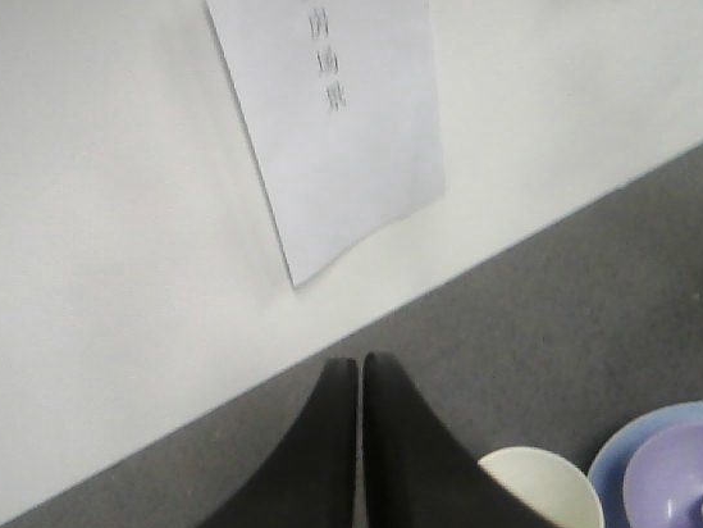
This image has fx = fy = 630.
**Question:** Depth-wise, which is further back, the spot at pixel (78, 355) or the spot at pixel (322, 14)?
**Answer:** That would be the spot at pixel (78, 355).

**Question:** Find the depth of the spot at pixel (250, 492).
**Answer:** I'd estimate 3.0 in.

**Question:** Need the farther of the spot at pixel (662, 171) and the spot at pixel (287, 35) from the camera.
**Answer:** Looks like the spot at pixel (662, 171).

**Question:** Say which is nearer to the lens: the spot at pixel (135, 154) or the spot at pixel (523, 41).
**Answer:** Looks like the spot at pixel (135, 154).

